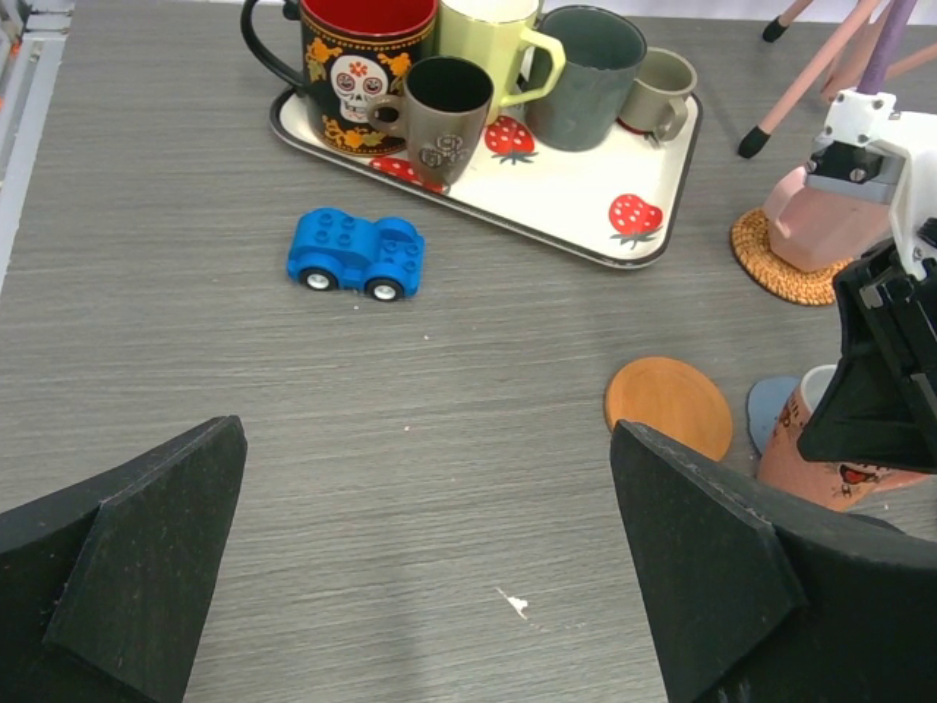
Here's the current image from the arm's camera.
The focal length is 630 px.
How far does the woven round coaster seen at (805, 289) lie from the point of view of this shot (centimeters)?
Roughly 51.5 cm
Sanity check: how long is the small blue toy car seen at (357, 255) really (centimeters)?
Roughly 9.3 cm
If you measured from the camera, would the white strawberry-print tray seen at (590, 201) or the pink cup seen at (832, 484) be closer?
The pink cup
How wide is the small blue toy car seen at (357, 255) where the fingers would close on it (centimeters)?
Roughly 5.2 cm
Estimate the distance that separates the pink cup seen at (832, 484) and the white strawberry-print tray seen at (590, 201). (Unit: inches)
Roughly 11.5 in
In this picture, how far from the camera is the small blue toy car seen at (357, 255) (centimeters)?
Roughly 44.3 cm
